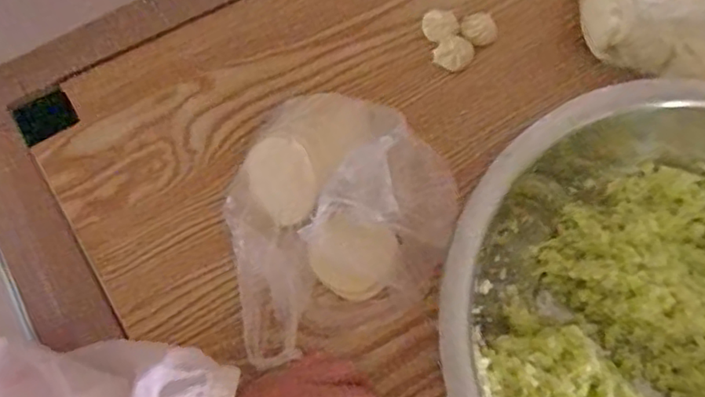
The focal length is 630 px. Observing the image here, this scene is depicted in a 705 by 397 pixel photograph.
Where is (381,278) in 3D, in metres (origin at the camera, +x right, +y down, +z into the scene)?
(0.020, 0.055, 0.428)

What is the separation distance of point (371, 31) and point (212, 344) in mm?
292

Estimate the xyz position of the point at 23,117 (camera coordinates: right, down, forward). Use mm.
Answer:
(-252, -62, 481)

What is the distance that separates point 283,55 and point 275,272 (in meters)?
0.202

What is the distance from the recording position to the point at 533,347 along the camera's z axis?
389 mm

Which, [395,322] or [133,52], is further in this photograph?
[133,52]

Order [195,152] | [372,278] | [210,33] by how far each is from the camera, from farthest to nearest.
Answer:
[210,33] → [195,152] → [372,278]

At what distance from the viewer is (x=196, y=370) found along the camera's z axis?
1.186ft

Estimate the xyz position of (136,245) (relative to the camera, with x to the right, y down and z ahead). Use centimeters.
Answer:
(-15.5, 3.3, 45.0)

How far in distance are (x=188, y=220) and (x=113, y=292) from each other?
0.071 m

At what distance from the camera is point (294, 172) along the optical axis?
1.406ft

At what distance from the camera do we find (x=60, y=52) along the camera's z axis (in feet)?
1.727

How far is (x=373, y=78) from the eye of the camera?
0.522m

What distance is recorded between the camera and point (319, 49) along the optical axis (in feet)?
1.738

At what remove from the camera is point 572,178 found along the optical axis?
1.459 feet

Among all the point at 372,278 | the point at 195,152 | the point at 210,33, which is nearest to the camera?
the point at 372,278

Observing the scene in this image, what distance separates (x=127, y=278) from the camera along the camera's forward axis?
43.9 centimetres

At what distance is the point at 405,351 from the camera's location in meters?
0.423

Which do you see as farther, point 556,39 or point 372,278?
point 556,39

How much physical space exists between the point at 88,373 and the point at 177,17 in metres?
0.305

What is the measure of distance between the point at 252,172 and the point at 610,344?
268 millimetres

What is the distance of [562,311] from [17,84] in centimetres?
45.4

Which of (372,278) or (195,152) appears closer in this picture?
(372,278)
